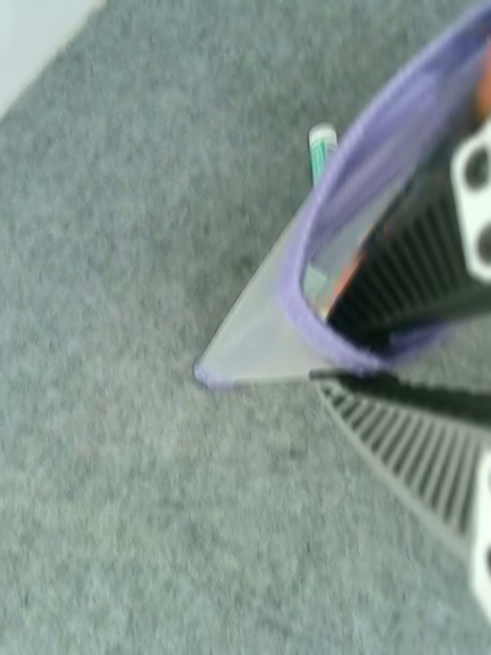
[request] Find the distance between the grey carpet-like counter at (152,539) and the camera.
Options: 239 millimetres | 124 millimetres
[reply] 239 millimetres
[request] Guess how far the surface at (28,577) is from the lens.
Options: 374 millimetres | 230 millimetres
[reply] 230 millimetres
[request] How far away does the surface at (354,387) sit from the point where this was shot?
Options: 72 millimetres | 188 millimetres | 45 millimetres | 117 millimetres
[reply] 117 millimetres
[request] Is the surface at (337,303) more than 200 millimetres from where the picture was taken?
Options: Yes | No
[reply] No
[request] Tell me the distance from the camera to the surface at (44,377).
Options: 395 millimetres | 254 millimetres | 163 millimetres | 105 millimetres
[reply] 254 millimetres
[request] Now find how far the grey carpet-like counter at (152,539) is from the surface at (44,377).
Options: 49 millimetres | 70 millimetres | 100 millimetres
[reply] 100 millimetres
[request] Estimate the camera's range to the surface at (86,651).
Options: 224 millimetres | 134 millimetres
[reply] 224 millimetres
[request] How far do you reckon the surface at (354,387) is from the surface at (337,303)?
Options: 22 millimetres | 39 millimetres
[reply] 22 millimetres
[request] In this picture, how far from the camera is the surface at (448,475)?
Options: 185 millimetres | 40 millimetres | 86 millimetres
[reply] 86 millimetres
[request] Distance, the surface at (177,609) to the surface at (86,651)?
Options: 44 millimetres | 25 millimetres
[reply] 44 millimetres
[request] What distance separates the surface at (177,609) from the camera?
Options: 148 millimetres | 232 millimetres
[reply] 232 millimetres
